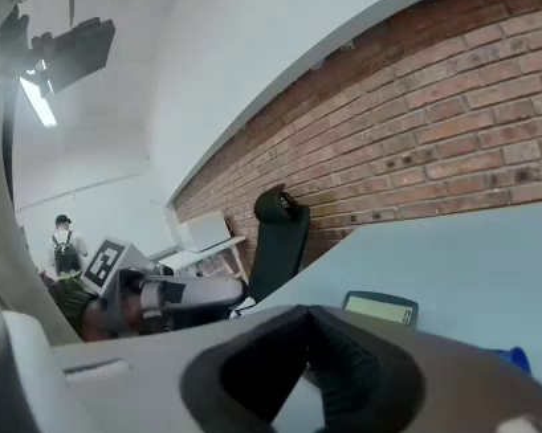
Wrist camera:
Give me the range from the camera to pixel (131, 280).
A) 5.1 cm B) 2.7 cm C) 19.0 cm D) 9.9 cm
C
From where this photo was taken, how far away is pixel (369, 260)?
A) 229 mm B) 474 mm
B
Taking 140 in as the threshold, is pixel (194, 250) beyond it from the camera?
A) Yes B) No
B
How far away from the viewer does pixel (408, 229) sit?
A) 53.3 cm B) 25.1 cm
A
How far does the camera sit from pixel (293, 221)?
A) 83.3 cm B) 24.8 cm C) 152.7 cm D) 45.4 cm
A
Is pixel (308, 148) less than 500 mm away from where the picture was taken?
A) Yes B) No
B
